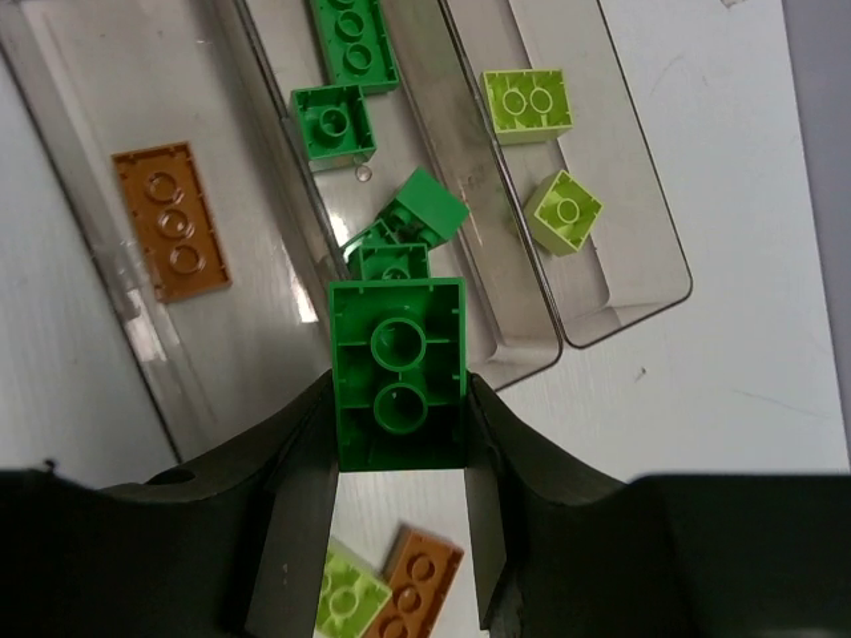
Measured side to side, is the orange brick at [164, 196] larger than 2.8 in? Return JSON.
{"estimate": false}

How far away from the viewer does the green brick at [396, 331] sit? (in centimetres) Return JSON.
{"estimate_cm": 12.7}

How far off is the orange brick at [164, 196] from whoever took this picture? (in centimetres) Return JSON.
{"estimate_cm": 22.4}

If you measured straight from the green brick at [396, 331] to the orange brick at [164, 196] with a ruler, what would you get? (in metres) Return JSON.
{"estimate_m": 0.154}

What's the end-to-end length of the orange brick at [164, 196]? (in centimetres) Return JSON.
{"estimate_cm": 6.4}

